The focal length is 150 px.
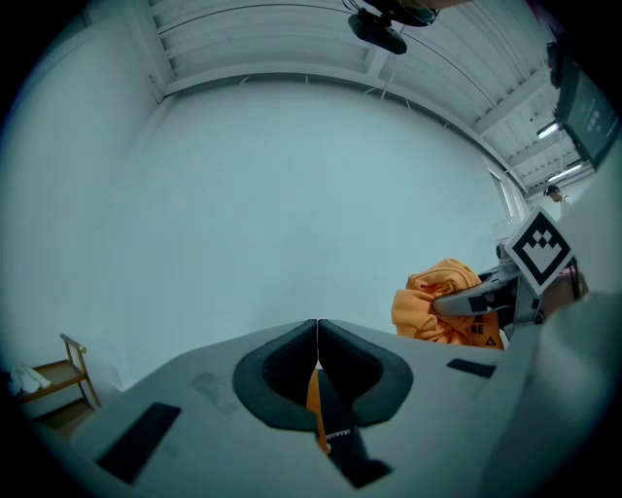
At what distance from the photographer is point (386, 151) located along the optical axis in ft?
2.564

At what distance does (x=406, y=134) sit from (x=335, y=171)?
32.71 inches

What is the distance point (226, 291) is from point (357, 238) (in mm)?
588

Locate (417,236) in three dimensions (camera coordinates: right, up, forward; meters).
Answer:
(0.571, 0.062, 0.698)

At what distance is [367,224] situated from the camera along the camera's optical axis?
0.660 meters

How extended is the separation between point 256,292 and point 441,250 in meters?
1.025

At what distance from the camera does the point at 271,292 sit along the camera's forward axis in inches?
21.46

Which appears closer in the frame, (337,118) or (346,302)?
(346,302)

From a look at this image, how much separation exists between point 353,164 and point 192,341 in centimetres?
113.8

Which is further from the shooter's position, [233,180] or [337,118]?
[337,118]

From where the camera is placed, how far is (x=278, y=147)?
2.178 ft

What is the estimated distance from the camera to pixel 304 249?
594mm

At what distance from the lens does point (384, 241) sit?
65.8 cm

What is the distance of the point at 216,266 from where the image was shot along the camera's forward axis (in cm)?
52.5

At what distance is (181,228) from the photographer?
0.520 metres

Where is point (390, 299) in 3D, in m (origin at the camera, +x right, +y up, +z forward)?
(0.358, -0.235, 0.611)

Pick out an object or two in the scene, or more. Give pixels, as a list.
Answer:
- wooden shelf (54, 377)

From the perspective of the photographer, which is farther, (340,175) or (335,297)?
(340,175)
